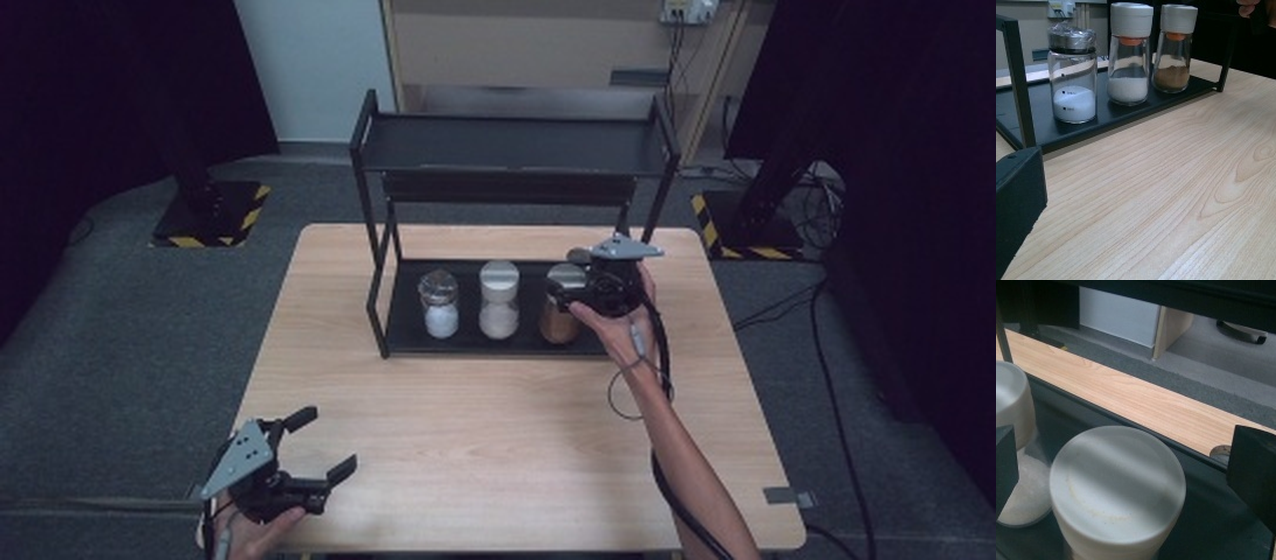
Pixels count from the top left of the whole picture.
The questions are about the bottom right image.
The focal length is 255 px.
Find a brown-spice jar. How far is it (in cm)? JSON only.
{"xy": [1118, 490], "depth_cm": 12.2}
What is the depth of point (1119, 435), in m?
0.15
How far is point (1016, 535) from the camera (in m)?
0.24
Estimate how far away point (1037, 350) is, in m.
0.52
